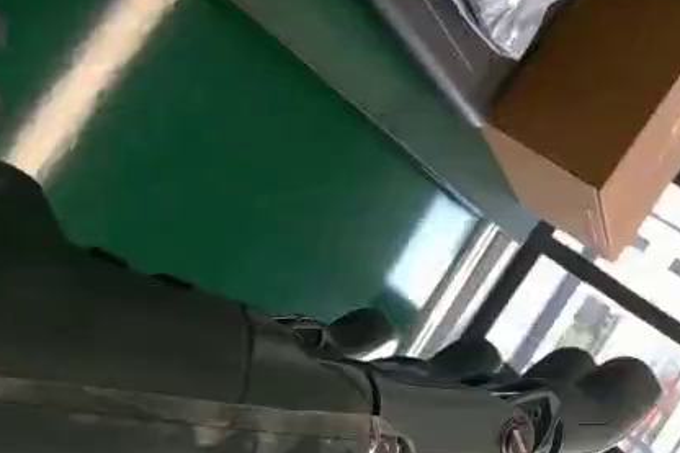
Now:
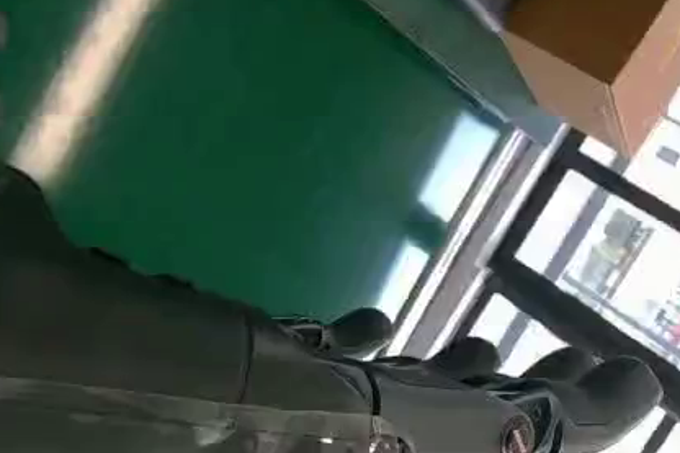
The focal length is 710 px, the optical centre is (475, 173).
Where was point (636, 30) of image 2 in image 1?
[628, 130]
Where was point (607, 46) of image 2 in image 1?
[596, 146]
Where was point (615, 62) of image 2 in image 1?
[604, 164]
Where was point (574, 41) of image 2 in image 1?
[561, 138]
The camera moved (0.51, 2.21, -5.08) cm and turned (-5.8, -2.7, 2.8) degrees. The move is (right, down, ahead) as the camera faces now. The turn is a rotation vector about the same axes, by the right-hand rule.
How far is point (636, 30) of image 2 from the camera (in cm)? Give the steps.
Match in image 1: (628, 130)
Lens distortion: small
Corrected for the turn = (628, 130) rotated by (5.8, 2.7, -2.8) degrees = (661, 48)
Parallax in x = 661 - 636 = 25 px
Pixels from centre = 661 - 475 = 186 px
Depth = (focal length · move right - pixels from centre · move ahead) / parallax = (710 · 0.51 - 186 · (-5.08)) / 25 = (362.1 - (-944.88)) / 25 = 1306.98 / 25 = 52.3 cm
